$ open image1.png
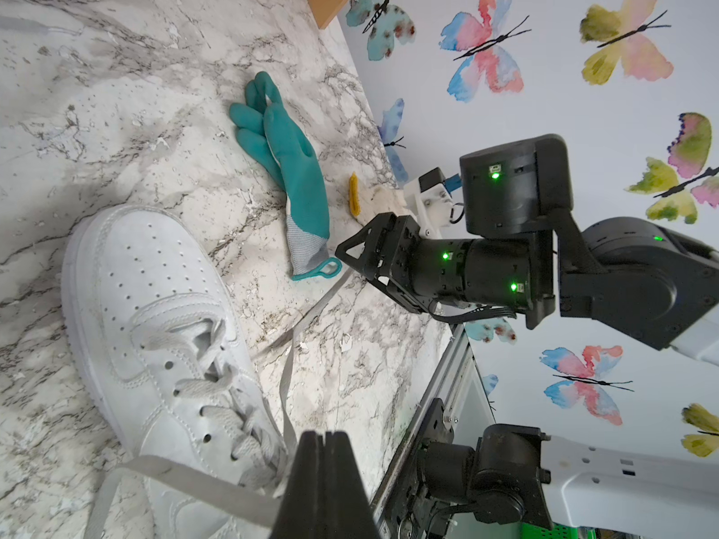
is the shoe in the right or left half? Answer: Left
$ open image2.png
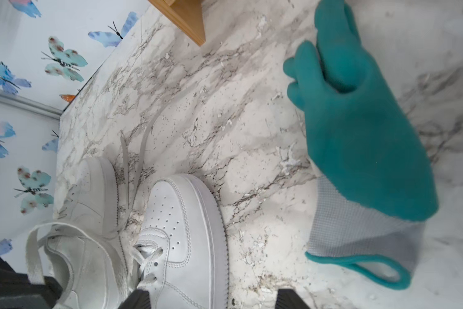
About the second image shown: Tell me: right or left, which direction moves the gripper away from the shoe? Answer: Right
